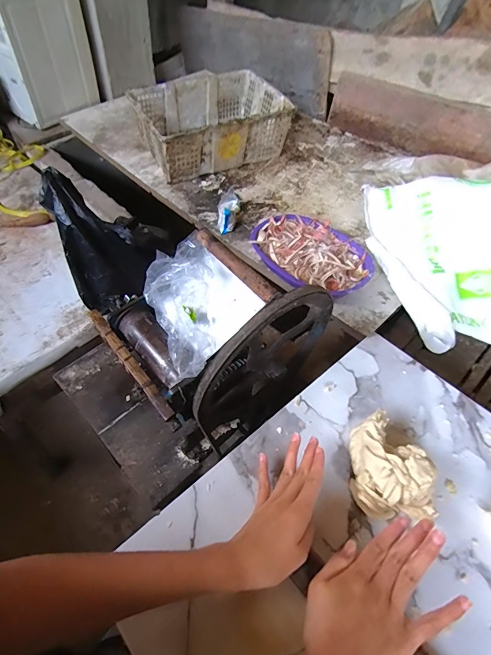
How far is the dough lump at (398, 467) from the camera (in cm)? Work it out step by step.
Edges: (383, 411), (384, 521)
Physical span ≈ 12.6 cm
Span in pixels = √((384 − 383)² + (521 − 411)²) = 110 px
Focal length ≈ 360 px
Depth = focal length × physical span / span in pixels = 360 × 12.6 / 110 = 41.2 cm
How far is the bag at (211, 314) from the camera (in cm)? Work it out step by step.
Edges: (151, 263), (228, 341)
Physical span ≈ 16.2 cm
Span in pixels = √((228 − 151)² + (341 − 263)²) = 110 px
Depth = focal length × physical span / span in pixels = 360 × 16.2 / 110 = 53.0 cm
